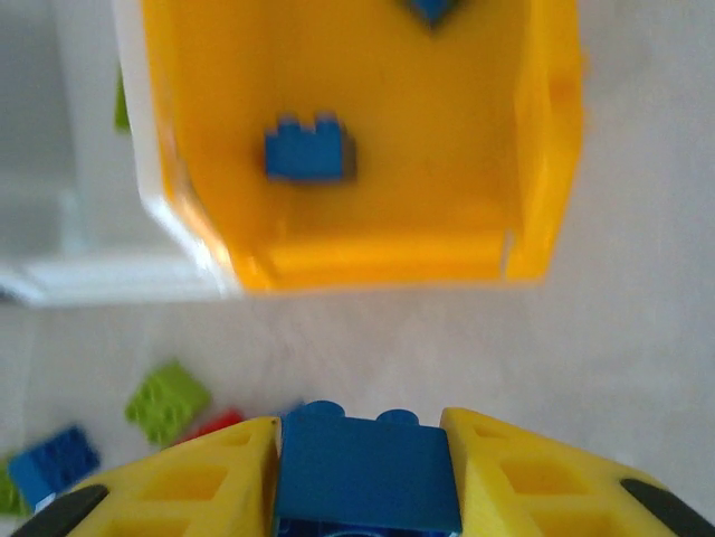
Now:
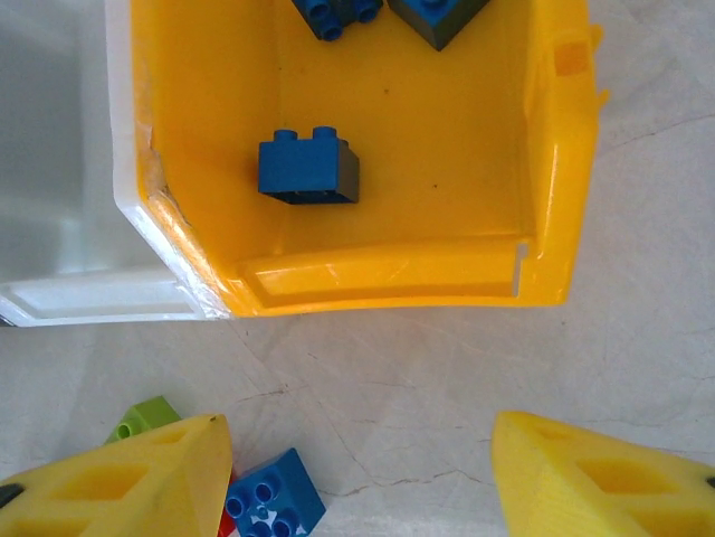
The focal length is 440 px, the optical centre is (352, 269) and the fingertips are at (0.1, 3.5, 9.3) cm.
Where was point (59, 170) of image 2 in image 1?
[50, 144]
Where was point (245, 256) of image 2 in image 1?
[255, 236]
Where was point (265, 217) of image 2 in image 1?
[270, 196]
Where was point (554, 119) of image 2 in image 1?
[545, 145]
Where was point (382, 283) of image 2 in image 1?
[384, 264]
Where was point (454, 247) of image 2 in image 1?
[449, 235]
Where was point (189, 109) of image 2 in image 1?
[203, 106]
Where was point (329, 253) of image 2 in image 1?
[338, 239]
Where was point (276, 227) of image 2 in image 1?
[280, 203]
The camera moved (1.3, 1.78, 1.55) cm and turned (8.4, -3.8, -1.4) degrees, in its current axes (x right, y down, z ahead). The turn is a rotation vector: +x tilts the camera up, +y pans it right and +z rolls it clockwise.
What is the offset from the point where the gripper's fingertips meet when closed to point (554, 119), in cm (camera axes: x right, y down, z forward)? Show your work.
In image 1: (545, 145)
Lens distortion: small
With the camera's turn undone = (545, 145) rotated by (-8.4, 3.8, 1.4) degrees = (577, 215)
Shift in y = 215 − 119 = 96 px
Pixels from centre = 215 − 269 = -54 px
Depth = (focal length × move down − pixels from centre × move ahead) ÷ shift = (440 × 1.78 − (-54) × 1.55) ÷ 96 = (783.2 − (-83.7)) ÷ 96 = 866.9 ÷ 96 = 9.0 cm
Right of the camera = (x − centre x) × depth ÷ focal length = (554 − 352) × 9.0 ÷ 440 = 4.1 cm
Down from the camera = (y − centre y) × depth ÷ focal length = (119 − 269) × 9.0 ÷ 440 = -3.1 cm
Offset = (right, down, depth) − fingertips = (4.1, -3.1, 9.0) − (0.1, 3.5, 9.3) = (4.0, -6.6, -0.3) cm
If I closed now, would that point be between the fingertips? no
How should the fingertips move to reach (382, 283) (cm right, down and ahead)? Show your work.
In image 1: (384, 264)
Lens distortion: small
With the camera's turn undone = (384, 264) rotated by (-8.4, 3.8, 1.4) degrees = (413, 330)
Shift in y = 330 − 283 = 47 px
Pixels from centre = 330 − 269 = 61 px
Depth = (focal length × move down − pixels from centre × move ahead) ÷ shift = (440 × 1.78 − 61 × 1.55) ÷ 47 = (783.2 − 94.55) ÷ 47 = 688.65 ÷ 47 = 14.7 cm
Right of the camera = (x − centre x) × depth ÷ focal length = (382 − 352) × 14.7 ÷ 440 = 1.0 cm
Down from the camera = (y − centre y) × depth ÷ focal length = (283 − 269) × 14.7 ÷ 440 = 0.5 cm
Offset = (right, down, depth) − fingertips = (1.0, 0.5, 14.7) − (0.1, 3.5, 9.3) = (0.9, -3.0, 5.4) cm
If I closed now, would that point be between the fingertips? no
